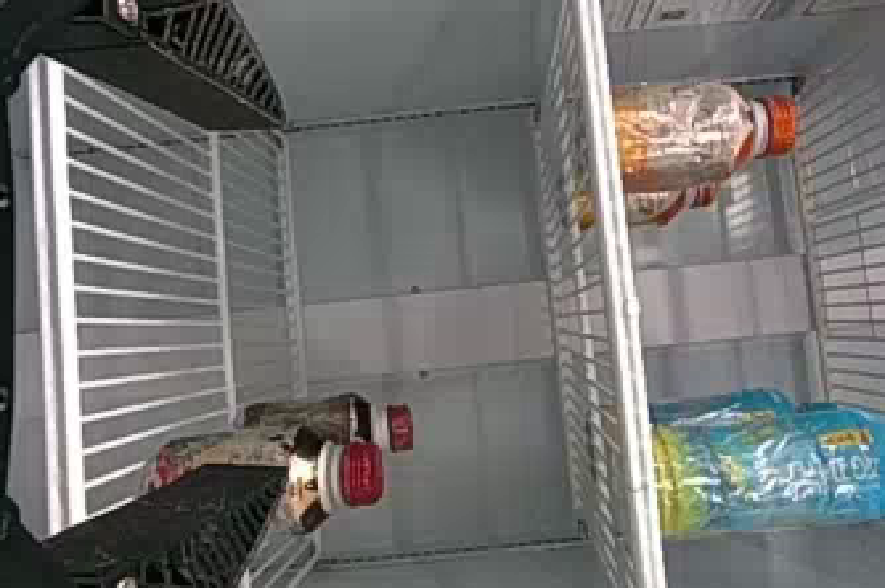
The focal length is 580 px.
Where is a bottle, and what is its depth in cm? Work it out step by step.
Position in the image: (801, 470)
Opposite edges: (806, 415), (815, 523)
Span in the image = √((815 − 806)² + (523 − 415)²) = 108 px
Physical span ≈ 6.3 cm
Depth = focal length × physical span / span in the image = 580 × 6.3 / 108 = 33.8 cm
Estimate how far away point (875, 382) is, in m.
0.580
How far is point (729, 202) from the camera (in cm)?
65.1
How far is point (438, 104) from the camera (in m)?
0.603
